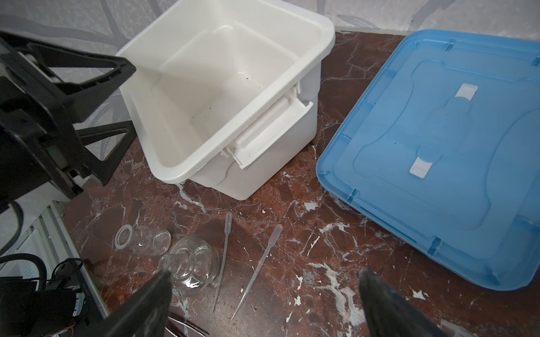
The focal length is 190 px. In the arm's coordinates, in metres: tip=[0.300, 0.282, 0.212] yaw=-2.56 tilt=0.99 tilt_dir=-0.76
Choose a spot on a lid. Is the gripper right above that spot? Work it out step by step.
Lid: at (438, 146)
Spot straight below the gripper: (309, 276)
Gap right in the image ≈ 0.201 m
Gap up in the image ≈ 0.151 m
Image right, in the arm's axes = (cos(yaw), sin(yaw)) = (cos(-2.56), sin(-2.56)) = (-0.836, -0.549)
Image up, in the arm's axes = (-sin(yaw), cos(yaw)) = (0.549, -0.836)
Move = gap right × image right + gap up × image up = 0.201 × (-0.836, -0.549) + 0.151 × (0.549, -0.836) = (-0.085, -0.237) m
Goal = tip + move = (0.300, 0.282) + (-0.085, -0.237) = (0.215, 0.045) m
Distance to move = √((-0.085)² + (-0.237)²) = 0.252 m
Lined up (within 0.02 m)? 0.252 ≥ 0.02, so no
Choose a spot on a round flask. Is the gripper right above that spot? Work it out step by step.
Round flask: at (198, 260)
Spot straight below the gripper: (309, 276)
Gap right in the image ≈ -0.146 m
Gap up in the image ≈ 0.020 m
Image right, in the arm's axes = (cos(yaw), sin(yaw)) = (cos(-2.56), sin(-2.56)) = (-0.836, -0.549)
Image up, in the arm's axes = (-sin(yaw), cos(yaw)) = (0.549, -0.836)
Move = gap right × image right + gap up × image up = -0.146 × (-0.836, -0.549) + 0.020 × (0.549, -0.836) = (0.133, 0.063) m
Goal = tip + move = (0.300, 0.282) + (0.133, 0.063) = (0.433, 0.345) m
Distance to move = √(0.133² + 0.063²) = 0.147 m
Lined up (within 0.02 m)? 0.147 ≥ 0.02, so no
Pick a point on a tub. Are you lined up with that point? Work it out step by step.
Tub: at (187, 96)
Spot straight below the gripper: (309, 276)
Gap right in the image ≈ -0.221 m
Gap up in the image ≈ 0.337 m
Image right, in the arm's axes = (cos(yaw), sin(yaw)) = (cos(-2.56), sin(-2.56)) = (-0.836, -0.549)
Image up, in the arm's axes = (-sin(yaw), cos(yaw)) = (0.549, -0.836)
Move = gap right × image right + gap up × image up = -0.221 × (-0.836, -0.549) + 0.337 × (0.549, -0.836) = (0.370, -0.160) m
Goal = tip + move = (0.300, 0.282) + (0.370, -0.160) = (0.670, 0.122) m
Distance to move = √(0.370² + (-0.160)²) = 0.403 m
Lined up (within 0.02 m)? 0.403 ≥ 0.02, so no
